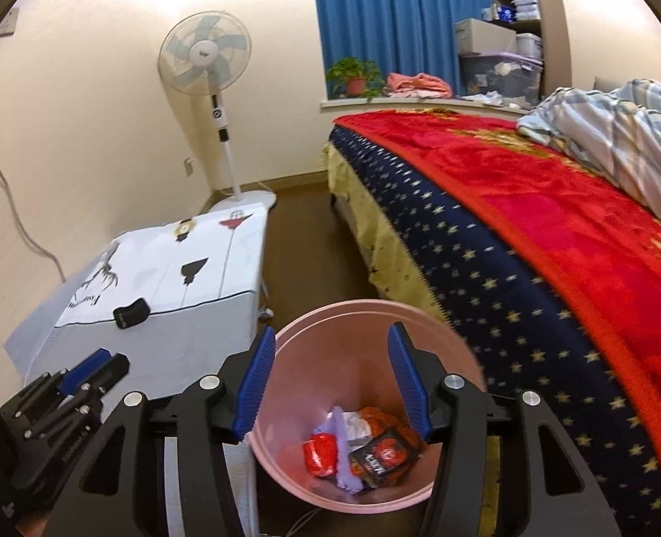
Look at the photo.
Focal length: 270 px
- Order the spot at (x=463, y=370) and the spot at (x=286, y=279) by distance to the camera: which is closest?
= spot at (x=463, y=370)
- Tell me how far into the scene the spot at (x=313, y=96) sits, measured from the camera. Use centimeters. Number only.
= 131.6
- What distance separates the spot at (x=448, y=150) from the camera in centimeters? Number only.
= 38.9
- Find the depth of the spot at (x=181, y=342). Use centimeters. Number only.
= 30.7
- the depth at the spot at (x=378, y=242) in centimeters? Number only.
= 47.9
- how far away is the spot at (x=519, y=104) from the camera in this shot
Use centimeters. Number only.
= 144.2
